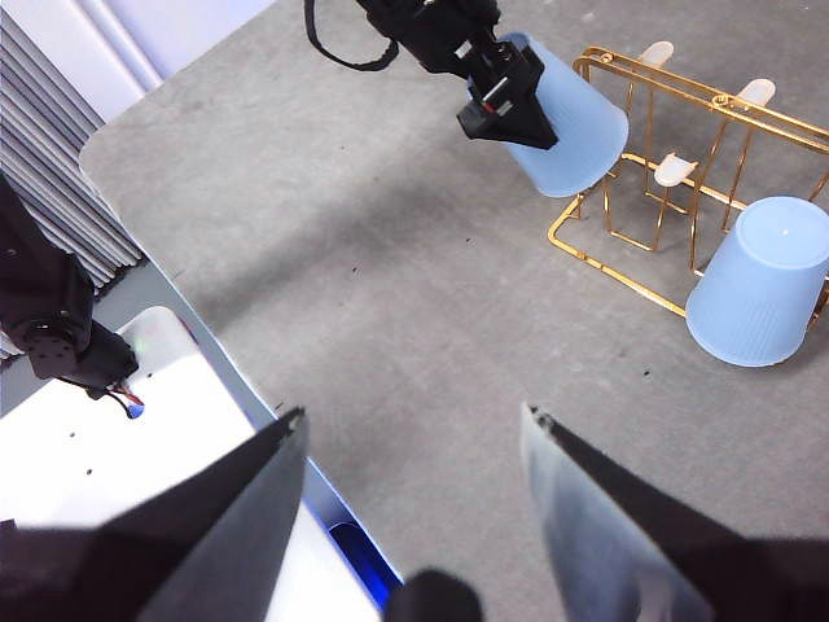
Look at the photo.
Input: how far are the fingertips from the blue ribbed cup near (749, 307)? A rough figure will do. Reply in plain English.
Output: About 33 cm from the blue ribbed cup near (749, 307).
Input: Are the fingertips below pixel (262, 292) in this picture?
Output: Yes.
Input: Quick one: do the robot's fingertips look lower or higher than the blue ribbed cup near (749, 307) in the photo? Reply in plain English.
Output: In the photo, the robot's fingertips appear lower than the blue ribbed cup near (749, 307).
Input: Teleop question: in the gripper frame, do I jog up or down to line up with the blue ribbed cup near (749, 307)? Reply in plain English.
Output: For pointing at the blue ribbed cup near (749, 307), the required vertical shift in the gripper's own frame is down.
